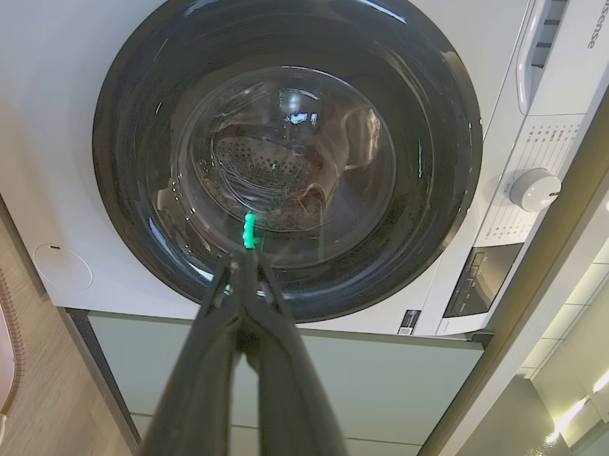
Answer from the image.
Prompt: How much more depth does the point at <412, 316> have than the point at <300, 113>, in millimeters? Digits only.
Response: 184

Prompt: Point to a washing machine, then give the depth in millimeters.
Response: <26, 108>, 426 millimeters

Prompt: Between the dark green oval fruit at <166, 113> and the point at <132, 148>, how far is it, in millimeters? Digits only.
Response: Not in view

